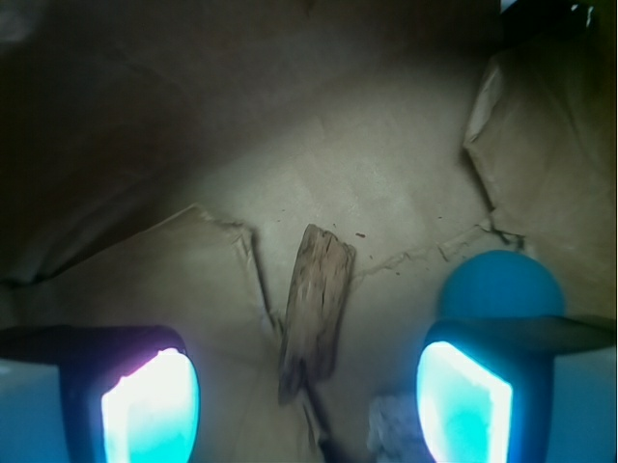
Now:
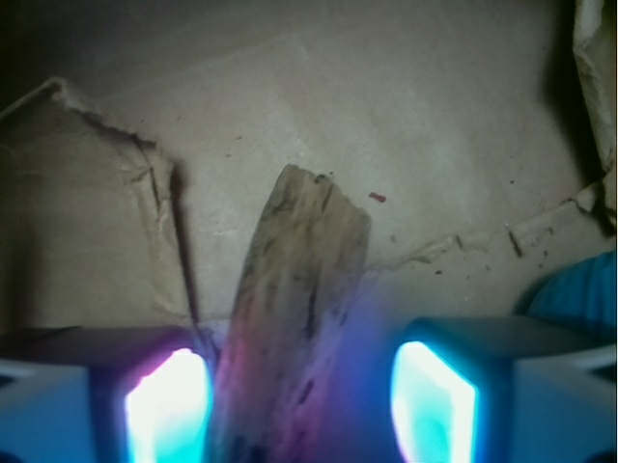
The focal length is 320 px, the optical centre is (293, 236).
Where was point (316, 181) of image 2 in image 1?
[323, 236]
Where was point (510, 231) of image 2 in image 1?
[439, 247]
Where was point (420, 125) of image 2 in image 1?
[382, 192]
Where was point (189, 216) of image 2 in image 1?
[262, 255]
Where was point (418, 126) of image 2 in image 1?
[381, 192]
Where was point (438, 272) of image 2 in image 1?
[398, 273]
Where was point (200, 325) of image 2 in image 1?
[271, 311]
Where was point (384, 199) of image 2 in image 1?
[364, 236]
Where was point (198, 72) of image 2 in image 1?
[257, 177]
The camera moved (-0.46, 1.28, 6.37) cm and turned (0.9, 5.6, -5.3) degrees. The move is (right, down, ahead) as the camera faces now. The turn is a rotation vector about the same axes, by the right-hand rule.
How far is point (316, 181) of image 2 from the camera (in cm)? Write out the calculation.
Match in image 1: (323, 236)
Lens distortion: small
Without the rotation = (323, 236) rotated by (-0.9, -5.6, 5.3) degrees = (291, 242)
Parallax in y = 242 - 181 = 61 px
Pixels from centre = 242 - 236 = 6 px
Depth = (focal length · move down - pixels from centre · move ahead) / parallax = (320 · 1.28 - 6 · 6.37) / 61 = (409.6 - 38.22) / 61 = 371.38 / 61 = 6.1 cm
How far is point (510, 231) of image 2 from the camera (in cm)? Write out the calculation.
Match in image 1: (439, 247)
Lens distortion: too large to triangulate
Depth by eye ≈ 7.4 cm
